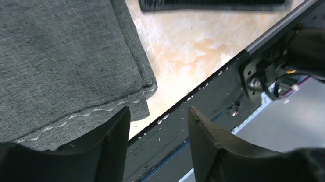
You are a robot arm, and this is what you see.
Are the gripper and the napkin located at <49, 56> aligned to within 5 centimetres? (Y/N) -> N.
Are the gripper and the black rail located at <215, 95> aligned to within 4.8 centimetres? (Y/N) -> N.
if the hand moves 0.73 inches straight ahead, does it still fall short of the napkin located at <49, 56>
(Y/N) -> Y.
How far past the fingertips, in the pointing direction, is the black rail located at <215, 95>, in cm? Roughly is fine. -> About 7 centimetres.
